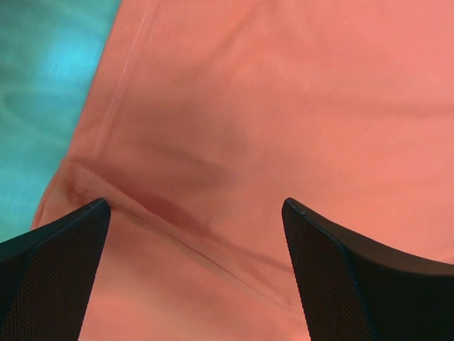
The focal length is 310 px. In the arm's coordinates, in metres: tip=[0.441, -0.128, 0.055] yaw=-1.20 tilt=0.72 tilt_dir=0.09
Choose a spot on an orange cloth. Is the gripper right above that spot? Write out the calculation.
Orange cloth: at (247, 93)
Going straight down, the gripper lands at: (182, 188)
Gap right in the image ≈ 0.040 m
Gap up in the image ≈ 0.056 m
Image right, in the arm's axes = (cos(yaw), sin(yaw)) = (cos(-1.20), sin(-1.20)) = (0.362, -0.932)
Image up, in the arm's axes = (-sin(yaw), cos(yaw)) = (0.932, 0.362)
Move = gap right * image right + gap up * image up = 0.040 * (0.362, -0.932) + 0.056 * (0.932, 0.362) = (0.067, -0.017) m
Goal = tip + move = (0.441, -0.128) + (0.067, -0.017) = (0.508, -0.145) m
Length of the move = sqrt(0.067^2 + (-0.017)^2) = 0.069 m
Lined up (within 0.02 m)? 0.069 >= 0.02, so no
